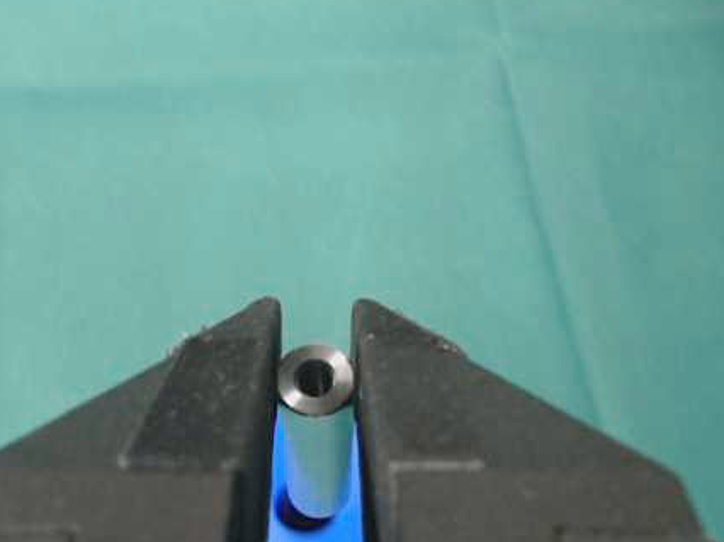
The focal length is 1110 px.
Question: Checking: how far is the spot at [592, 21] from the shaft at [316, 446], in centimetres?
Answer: Measured point to point, the spot at [592, 21] and the shaft at [316, 446] are 26.3 centimetres apart.

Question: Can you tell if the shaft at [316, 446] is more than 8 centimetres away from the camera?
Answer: Yes

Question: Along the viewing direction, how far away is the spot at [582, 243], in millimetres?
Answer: The spot at [582, 243] lies at roughly 328 millimetres from the camera.

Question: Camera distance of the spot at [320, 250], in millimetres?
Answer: The spot at [320, 250] lies at roughly 322 millimetres from the camera.

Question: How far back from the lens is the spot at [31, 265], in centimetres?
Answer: Along the camera's viewing axis, the spot at [31, 265] is 31.3 centimetres out.

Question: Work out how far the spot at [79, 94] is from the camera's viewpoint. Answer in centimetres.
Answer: The spot at [79, 94] has a depth from the camera of 34.8 centimetres.

